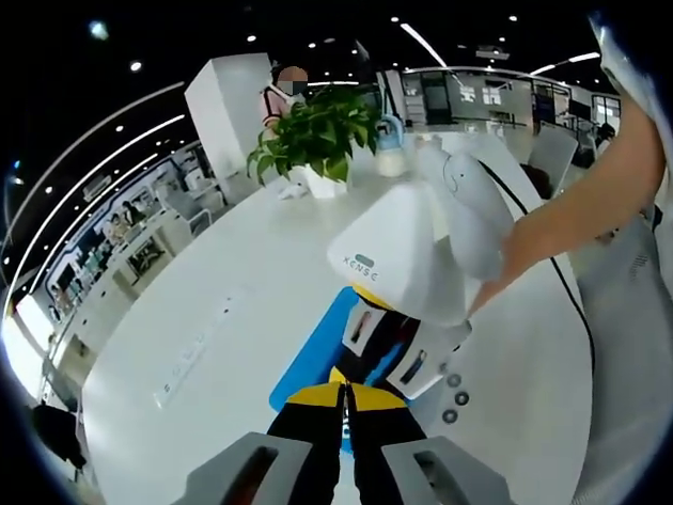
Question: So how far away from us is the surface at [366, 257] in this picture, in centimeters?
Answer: 8.7

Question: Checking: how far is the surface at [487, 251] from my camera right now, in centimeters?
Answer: 6.4

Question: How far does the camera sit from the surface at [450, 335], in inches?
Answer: 4.6

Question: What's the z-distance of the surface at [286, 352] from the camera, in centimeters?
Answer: 29.0

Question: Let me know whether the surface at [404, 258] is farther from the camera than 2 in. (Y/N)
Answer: Y

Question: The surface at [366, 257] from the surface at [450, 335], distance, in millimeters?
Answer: 79

